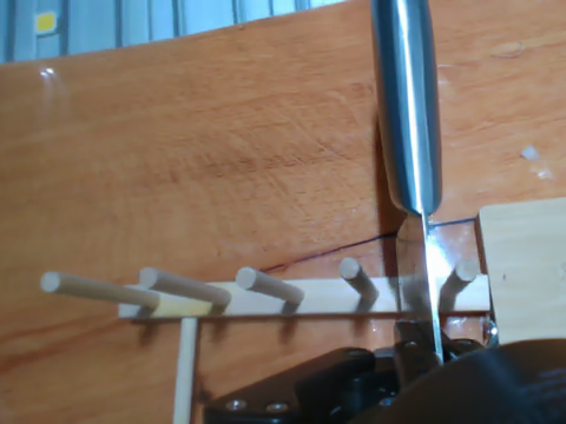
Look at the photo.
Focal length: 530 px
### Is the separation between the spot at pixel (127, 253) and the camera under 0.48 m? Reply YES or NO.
YES

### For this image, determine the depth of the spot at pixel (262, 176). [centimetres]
34.7 cm

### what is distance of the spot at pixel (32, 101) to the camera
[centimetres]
40.4 cm

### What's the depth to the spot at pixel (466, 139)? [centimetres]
32.2 cm

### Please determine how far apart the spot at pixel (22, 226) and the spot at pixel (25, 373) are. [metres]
0.097 m

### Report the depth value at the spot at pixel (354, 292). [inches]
11.6 in

